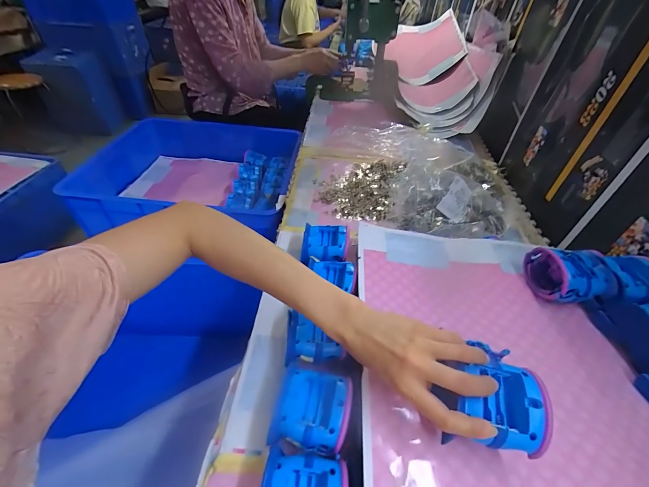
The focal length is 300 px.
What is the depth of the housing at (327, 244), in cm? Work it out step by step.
Opposite edges: (302, 244), (347, 244)
Actual size ≈ 8.3 cm
Size in pixels = 347 - 302 = 45 px
Depth = focal length * actual size / size in pixels = 300 * 8.3 / 45 = 55.3 cm
